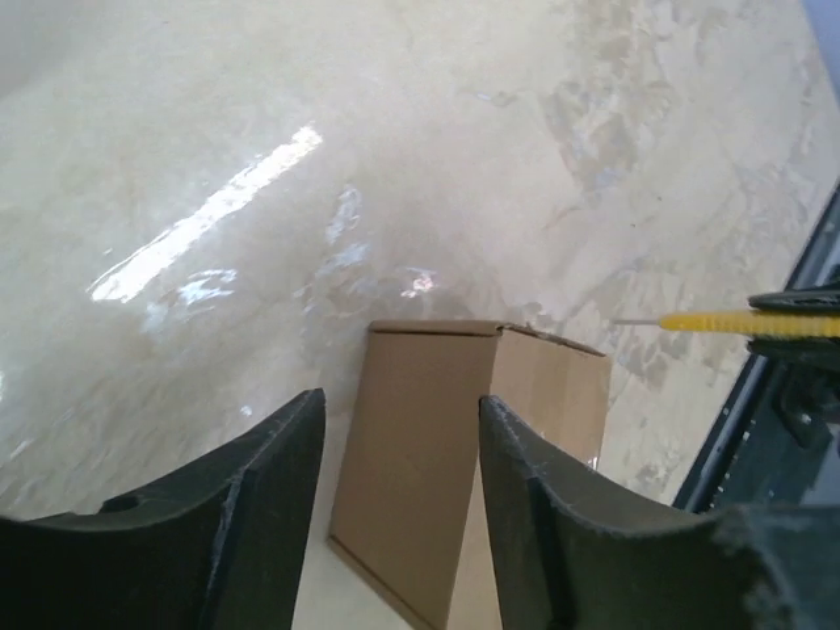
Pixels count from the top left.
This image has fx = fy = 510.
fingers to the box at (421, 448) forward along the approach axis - 0.6in.
